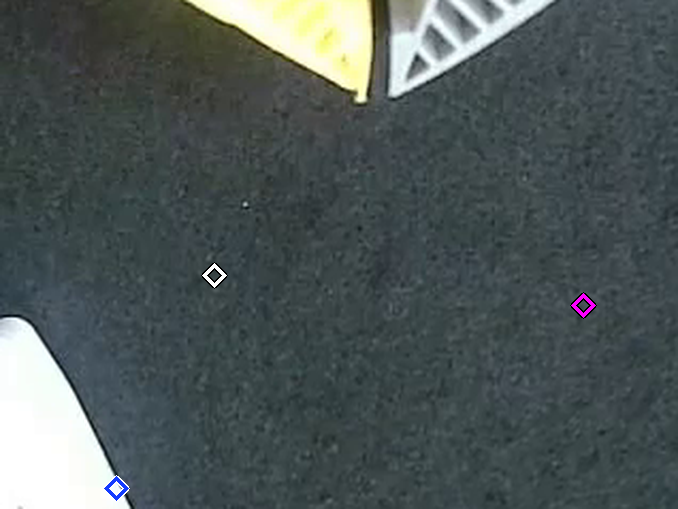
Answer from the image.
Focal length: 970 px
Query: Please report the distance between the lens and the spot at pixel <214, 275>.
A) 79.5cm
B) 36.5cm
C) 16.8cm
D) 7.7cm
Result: C
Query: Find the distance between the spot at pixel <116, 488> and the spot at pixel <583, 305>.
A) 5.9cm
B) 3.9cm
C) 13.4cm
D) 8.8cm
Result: D
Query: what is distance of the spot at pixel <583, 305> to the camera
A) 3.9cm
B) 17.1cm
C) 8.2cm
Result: B
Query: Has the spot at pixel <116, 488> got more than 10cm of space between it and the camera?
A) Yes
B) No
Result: A
